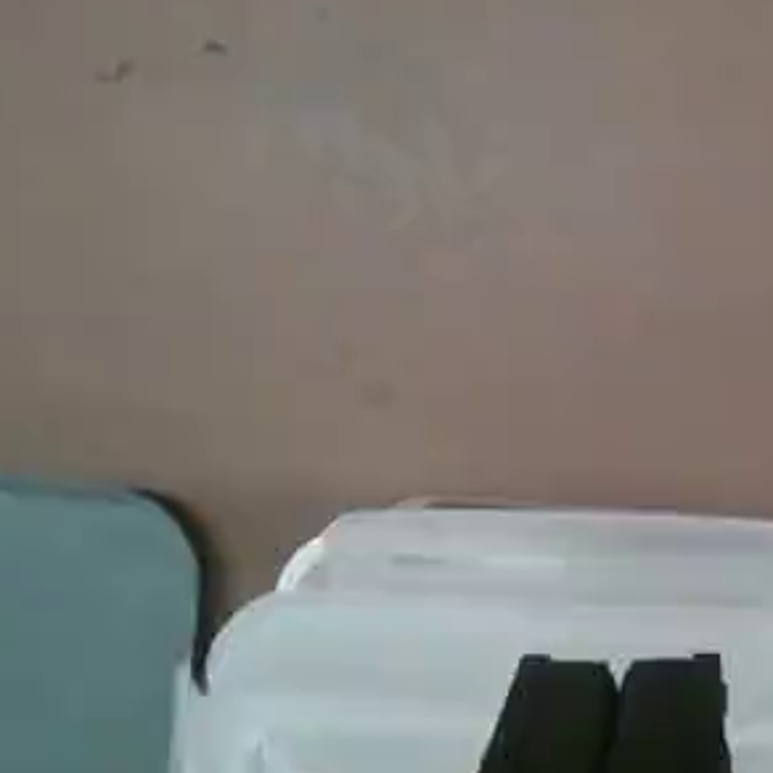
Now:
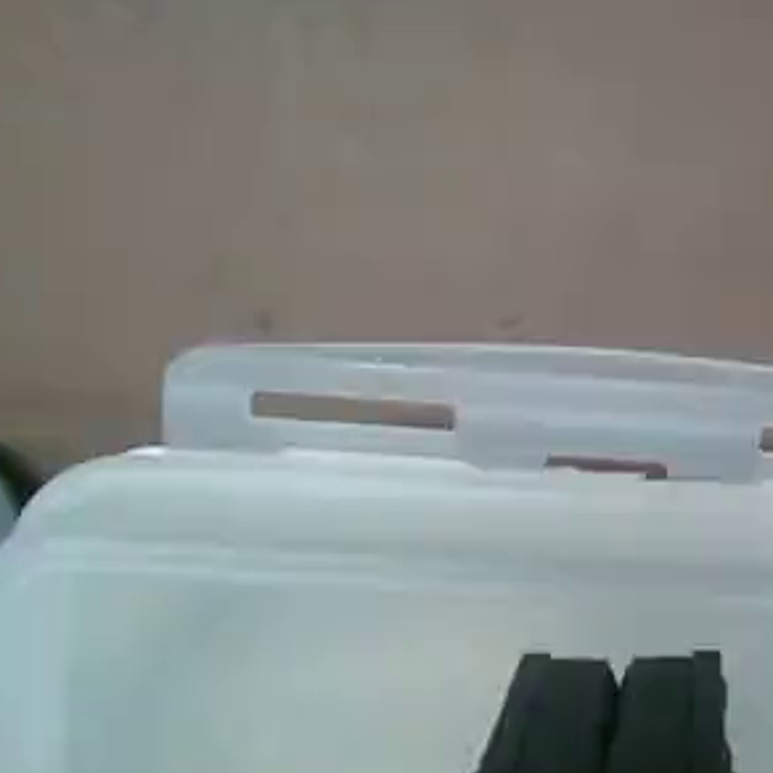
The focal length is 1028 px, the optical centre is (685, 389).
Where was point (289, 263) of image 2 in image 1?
[404, 354]
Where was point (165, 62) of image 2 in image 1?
[305, 191]
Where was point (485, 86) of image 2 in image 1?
[563, 211]
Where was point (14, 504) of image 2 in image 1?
[186, 548]
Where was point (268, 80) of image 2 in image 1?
[388, 206]
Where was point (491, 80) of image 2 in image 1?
[568, 207]
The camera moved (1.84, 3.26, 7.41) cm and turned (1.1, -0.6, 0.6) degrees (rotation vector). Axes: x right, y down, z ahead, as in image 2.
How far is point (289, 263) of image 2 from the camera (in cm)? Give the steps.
Same point in image 1: (404, 354)
Lens distortion: small
Corrected for the turn = (404, 354) rotated by (-1.1, 0.6, -0.6) degrees = (415, 377)
Parallax in x = 415 - 289 = 126 px
Pixels from centre = 415 - 685 = -270 px
Depth = (focal length · move right - pixels from centre · move ahead) / parallax = (1028 · 1.84 - (-270) · 7.41) / 126 = (1891.52 - (-2000.7)) / 126 = 3892.22 / 126 = 30.9 cm
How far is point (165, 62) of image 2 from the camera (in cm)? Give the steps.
Same point in image 1: (305, 191)
Lens distortion: small
Corrected for the turn = (305, 191) rotated by (-1.1, 0.6, -0.6) degrees = (317, 216)
Parallax in y = 216 - 62 = 154 px
Pixels from centre = 216 - 389 = -173 px
Depth = (focal length · move down - pixels from centre · move ahead) / parallax = (1028 · 3.26 - (-173) · 7.41) / 154 = (3351.28 - (-1281.93)) / 154 = 4633.21 / 154 = 30.1 cm
